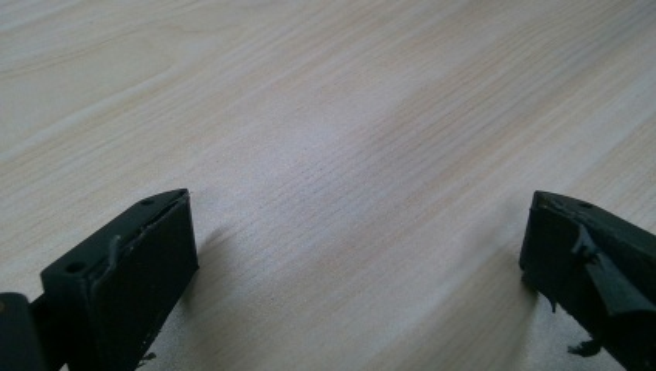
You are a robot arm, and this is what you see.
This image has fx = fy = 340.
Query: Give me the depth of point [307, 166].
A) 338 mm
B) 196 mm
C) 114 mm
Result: C
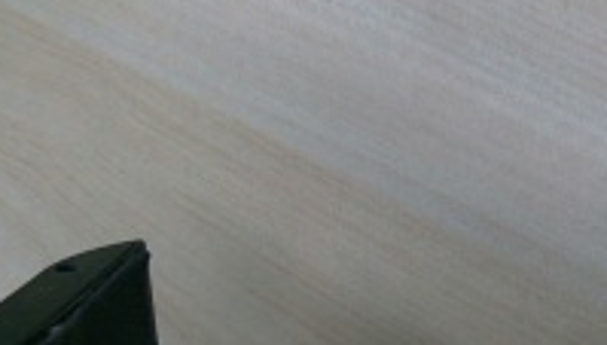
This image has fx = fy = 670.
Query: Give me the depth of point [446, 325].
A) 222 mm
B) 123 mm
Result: B
